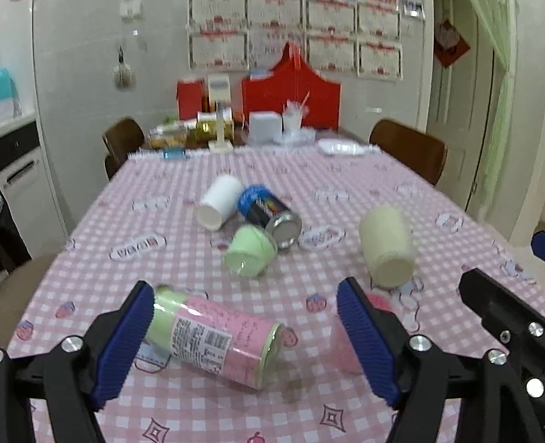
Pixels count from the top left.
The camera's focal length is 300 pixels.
what depth is the point at <84, 31> at It's about 0.954 m away.
Looking at this photo, what's the depth of the point at <124, 60>? Looks like 1.079 m.
Work out how far the point at <34, 309> is from the point at <48, 22>. ~1.444 m
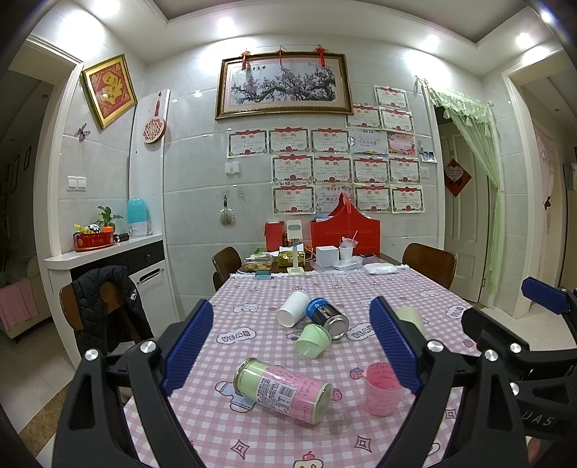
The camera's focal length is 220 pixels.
what depth is the point at <110, 164> at It's about 1.134 m away.
Looking at this photo, what's the depth of the point at <360, 415>? Looks like 0.235 m.
Work out how far the point at <134, 341> is from the point at <267, 382>. ~1.026 m
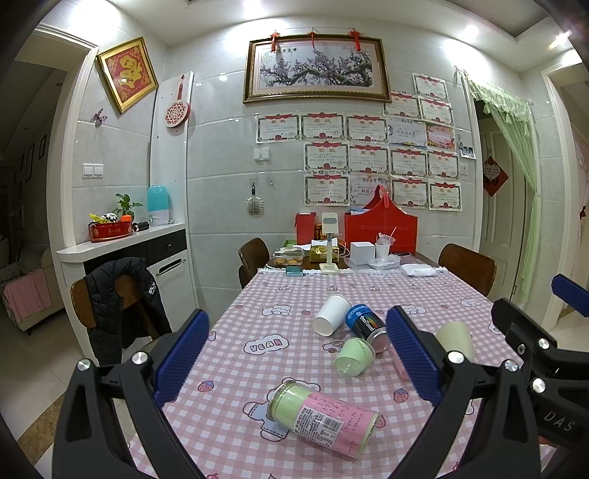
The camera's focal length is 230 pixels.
what depth is the point at <275, 114> at It's about 1.266 m away.
Looking at this photo, what's the depth of the point at <307, 376>? Looks like 0.349 m.
Work out how far the point at <385, 296> is from the point at <307, 376>. ~0.408 m
